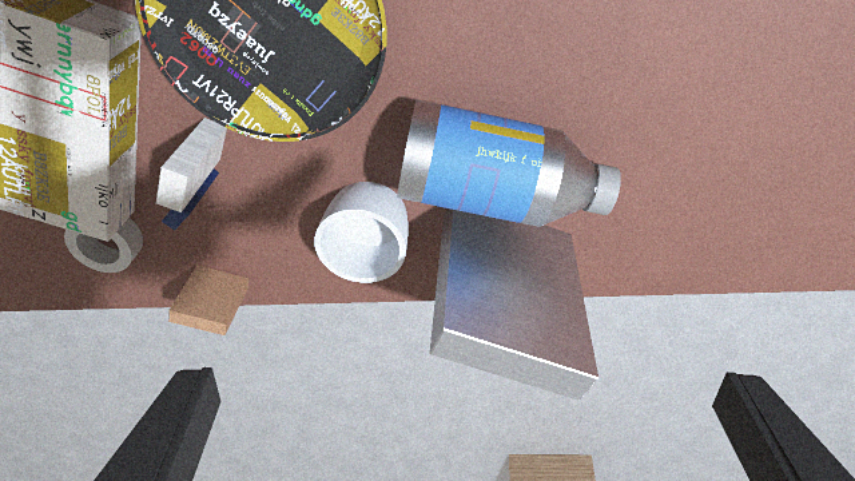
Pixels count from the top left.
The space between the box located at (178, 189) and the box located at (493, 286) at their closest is 6.2 inches.
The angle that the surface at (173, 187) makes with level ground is 0 degrees.
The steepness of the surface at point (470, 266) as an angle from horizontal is 90 degrees.
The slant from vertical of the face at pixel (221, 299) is 0 degrees.
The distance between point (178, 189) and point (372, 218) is 5.1 inches.
